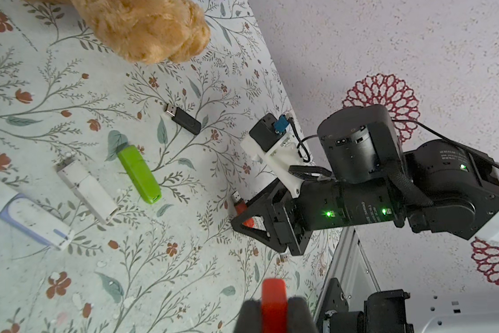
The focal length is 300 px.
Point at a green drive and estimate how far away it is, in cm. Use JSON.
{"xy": [138, 173], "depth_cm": 30.7}
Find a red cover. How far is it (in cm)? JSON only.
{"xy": [274, 325], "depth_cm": 8.1}
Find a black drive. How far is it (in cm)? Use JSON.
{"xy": [182, 119], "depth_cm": 38.6}
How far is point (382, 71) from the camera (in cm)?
68.2
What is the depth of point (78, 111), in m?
0.284
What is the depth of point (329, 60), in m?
0.717
